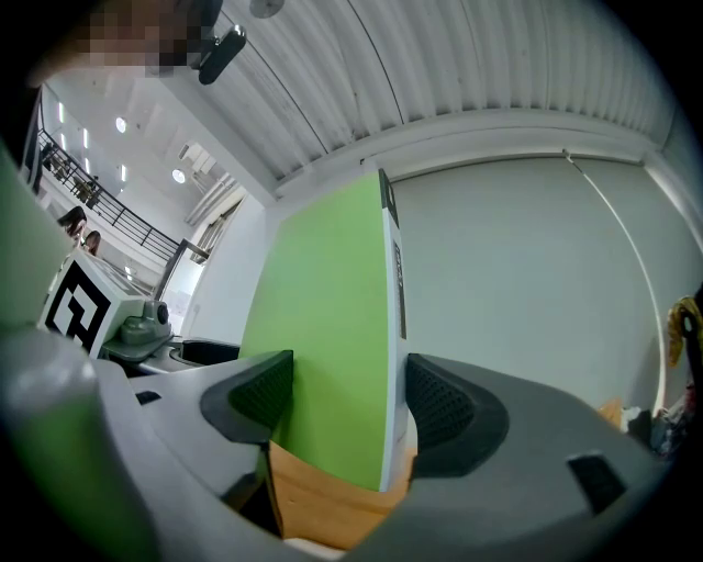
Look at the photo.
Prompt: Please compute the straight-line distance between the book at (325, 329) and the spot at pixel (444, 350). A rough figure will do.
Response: It comes to 0.67 meters.

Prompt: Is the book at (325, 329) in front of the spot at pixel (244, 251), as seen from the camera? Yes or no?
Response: Yes.

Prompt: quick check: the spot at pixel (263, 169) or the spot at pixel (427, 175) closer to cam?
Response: The spot at pixel (427, 175), it seems.

